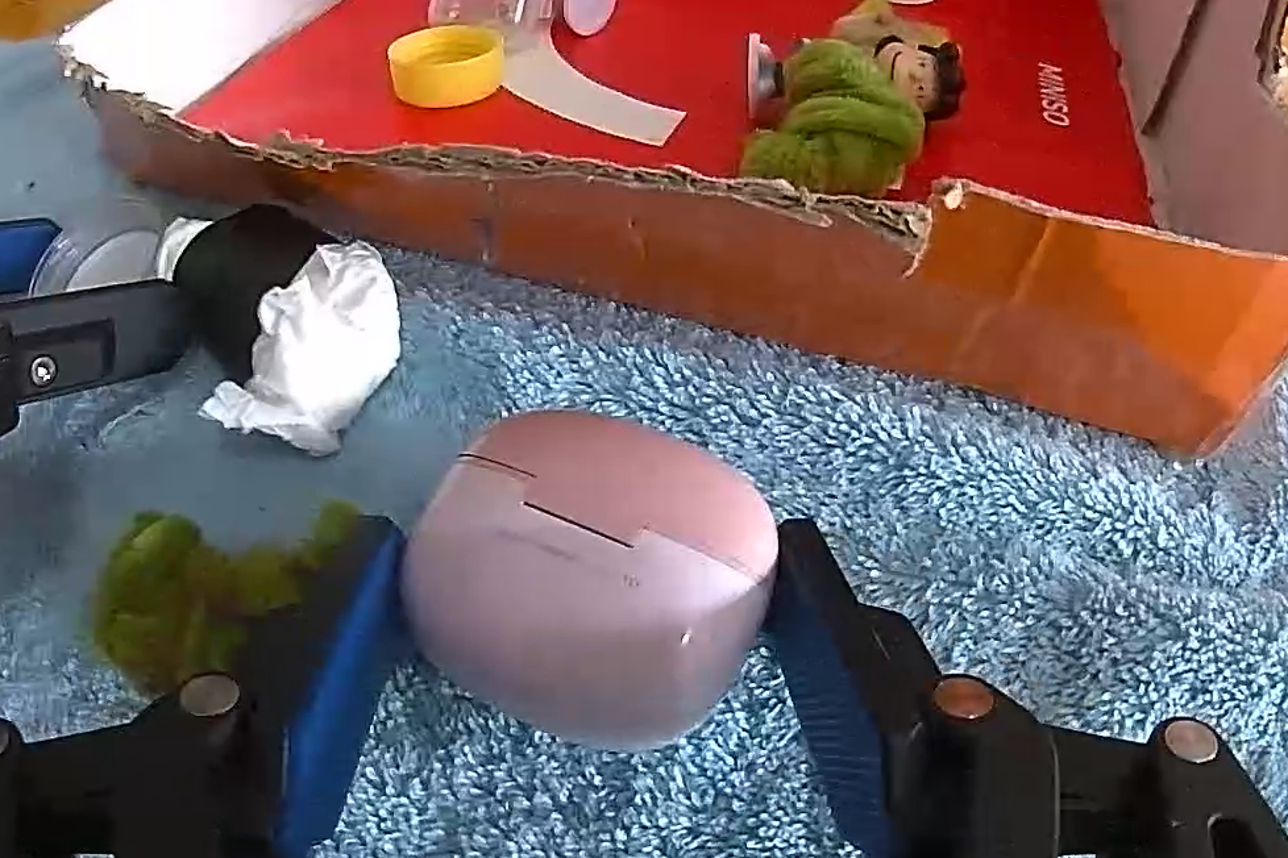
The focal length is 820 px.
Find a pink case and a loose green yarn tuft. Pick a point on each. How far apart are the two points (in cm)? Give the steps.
Pink case: at (594, 617), depth ≈ 9.6 cm
Loose green yarn tuft: at (179, 591), depth ≈ 11.3 cm
Gap across the image ≈ 6.5 cm
Depth gap = 11.3 - 9.6 = 1.7 cm
Straight-line distance = √(gap across the image² + depth gap²) = √(6.5² + 1.7²) = 6.7 cm
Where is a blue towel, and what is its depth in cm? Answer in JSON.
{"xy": [1180, 571], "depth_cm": 10.9}
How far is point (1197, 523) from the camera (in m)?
0.113
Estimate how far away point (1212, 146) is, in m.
0.144
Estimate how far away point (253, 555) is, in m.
0.124
